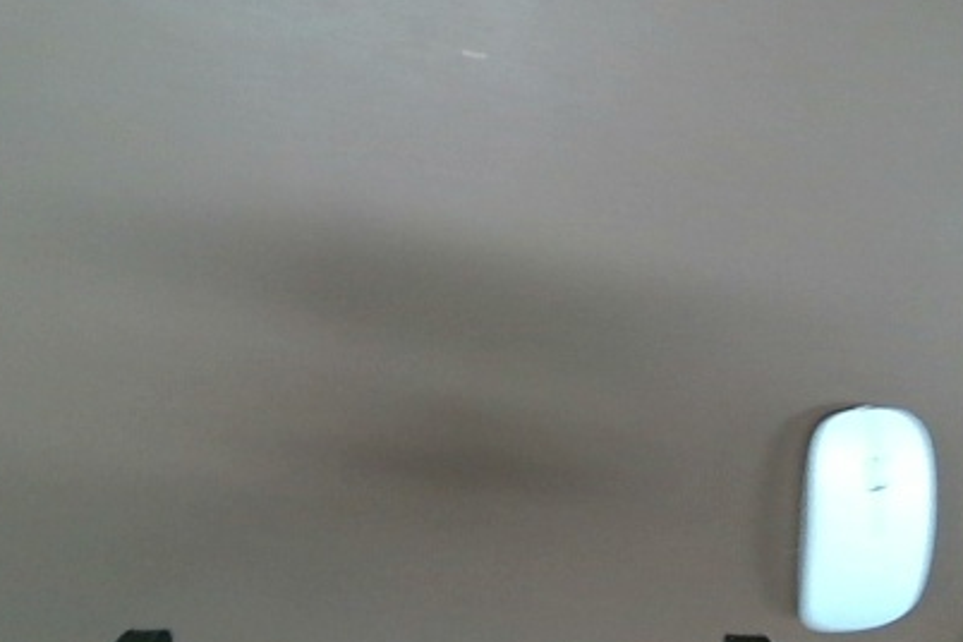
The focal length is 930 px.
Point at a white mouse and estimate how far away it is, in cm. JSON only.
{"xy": [870, 480], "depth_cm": 42.8}
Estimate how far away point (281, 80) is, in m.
0.377
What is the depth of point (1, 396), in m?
0.393
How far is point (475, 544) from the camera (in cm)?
43.0
